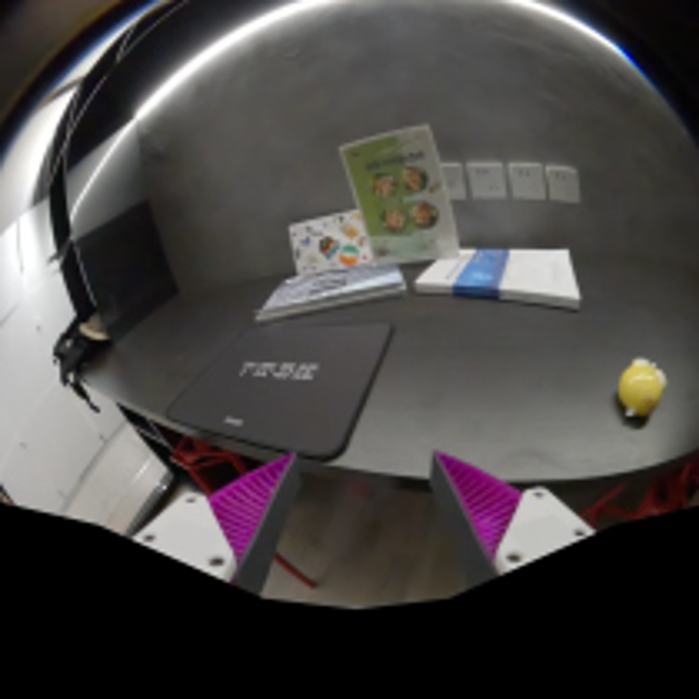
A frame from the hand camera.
[request] Compared with the black mousepad at (x=291, y=387), is the point at (x=474, y=277) closer to the camera?
A: Yes
B: No
[reply] B
[request] What's the depth to the point at (x=277, y=334)?
A: 155 cm
B: 88 cm
C: 50 cm
D: 29 cm
[reply] C
[request] What's the camera depth reading for the point at (x=154, y=267)?
A: 214 cm
B: 104 cm
[reply] B
[request] Give me the range from the camera to the point at (x=324, y=211).
A: 137 cm
B: 256 cm
C: 73 cm
[reply] C
[request] Checking: how far is the point at (x=171, y=364) from my camera right now?
A: 95 cm
B: 51 cm
[reply] B
[request] I want to know how far the point at (x=441, y=284) is from the camera.
A: 49 cm
B: 71 cm
C: 33 cm
D: 105 cm
[reply] A
[request] The point at (x=461, y=354) — depth?
A: 34 cm
B: 62 cm
[reply] A
[request] Checking: how far is the black mousepad at (x=291, y=387) from the point at (x=441, y=284)?
A: 324 cm
B: 149 cm
C: 68 cm
D: 31 cm
[reply] D
